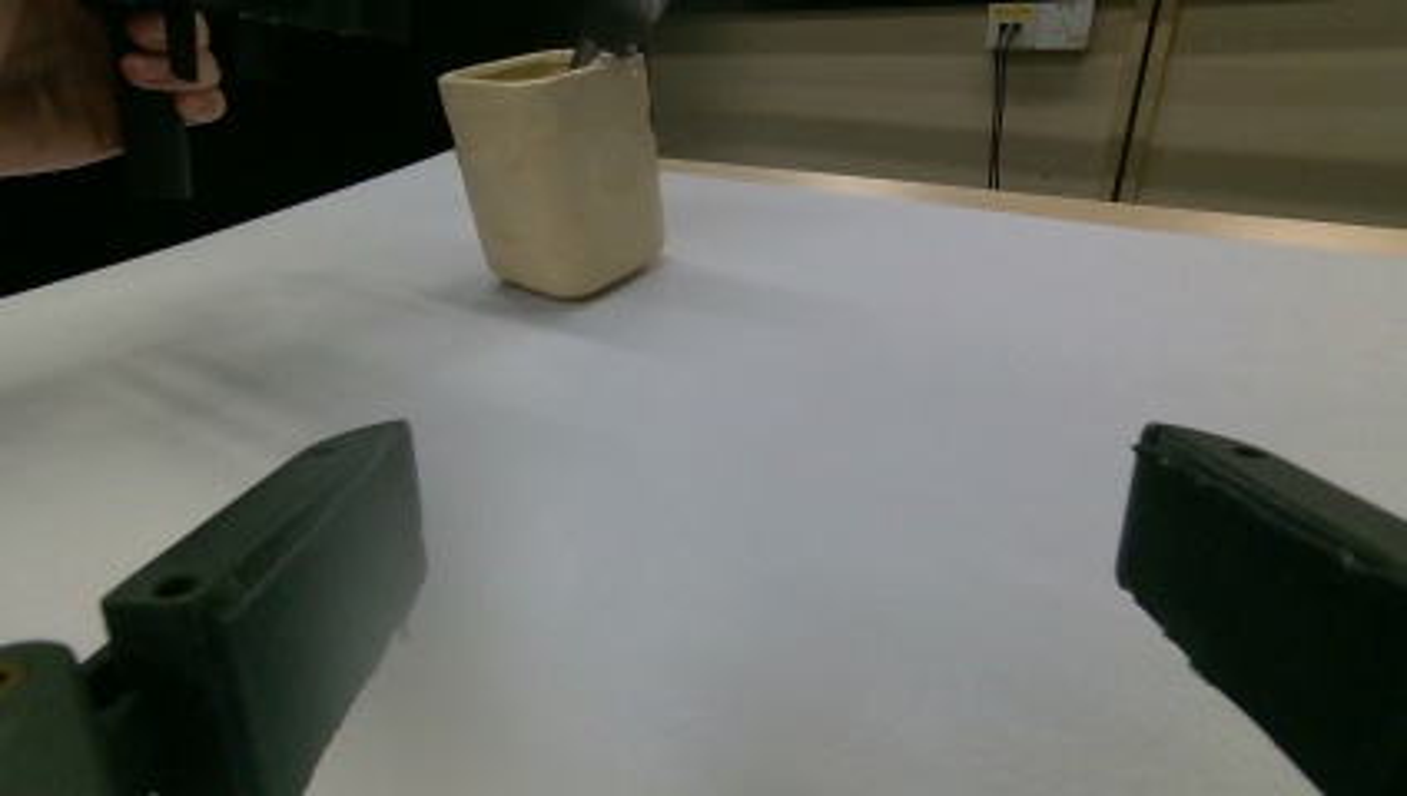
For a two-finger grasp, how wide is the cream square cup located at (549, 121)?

The cream square cup located at (549, 121): about 9.5 cm.

